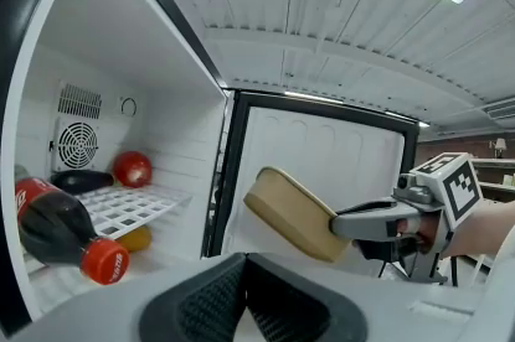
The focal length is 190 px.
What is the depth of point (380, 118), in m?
0.335
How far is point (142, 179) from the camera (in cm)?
37.9
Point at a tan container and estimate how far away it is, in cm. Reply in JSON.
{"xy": [277, 197], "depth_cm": 22.6}
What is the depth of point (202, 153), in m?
0.418
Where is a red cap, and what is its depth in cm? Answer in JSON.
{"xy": [106, 259], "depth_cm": 9.3}
